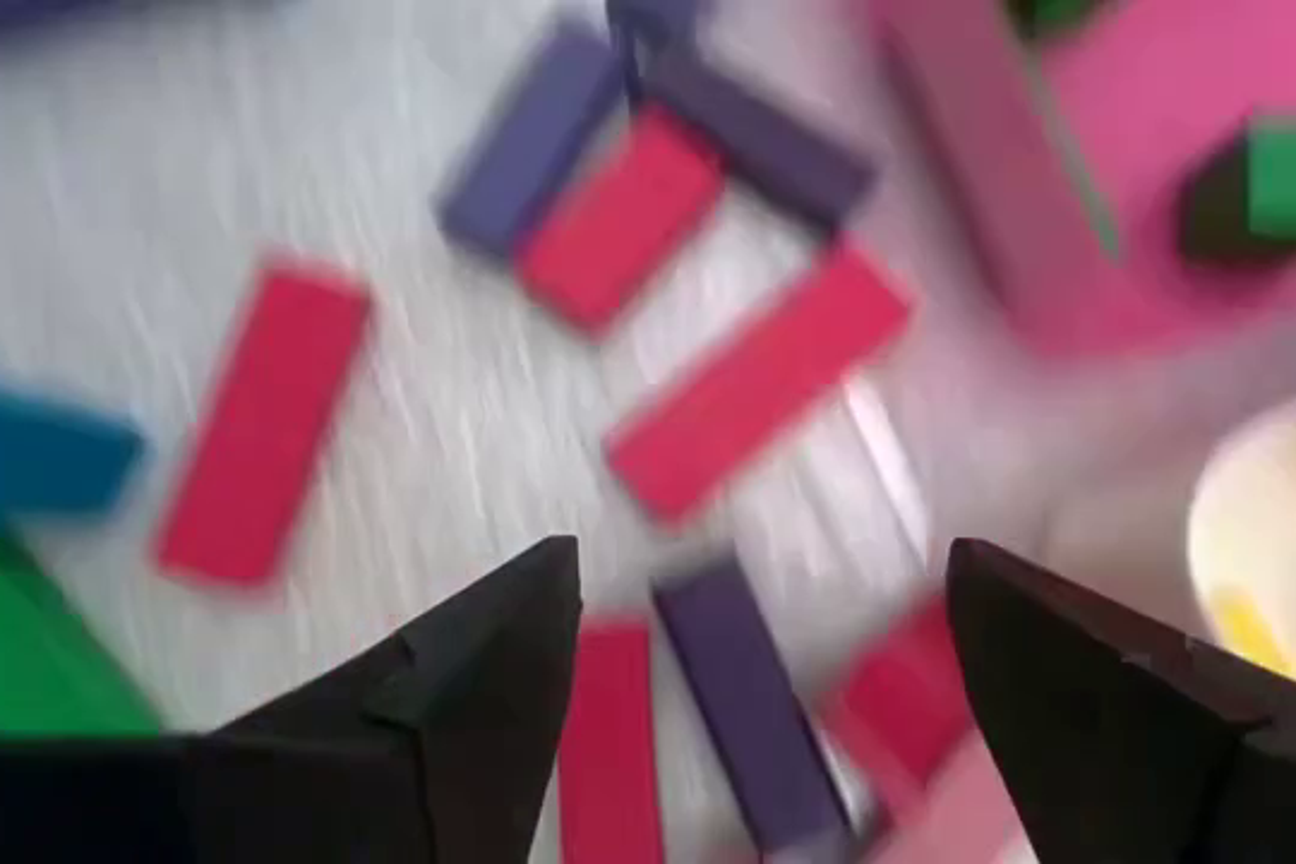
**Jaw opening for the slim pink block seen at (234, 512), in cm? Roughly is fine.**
3 centimetres

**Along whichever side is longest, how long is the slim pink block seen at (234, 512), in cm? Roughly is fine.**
9 centimetres

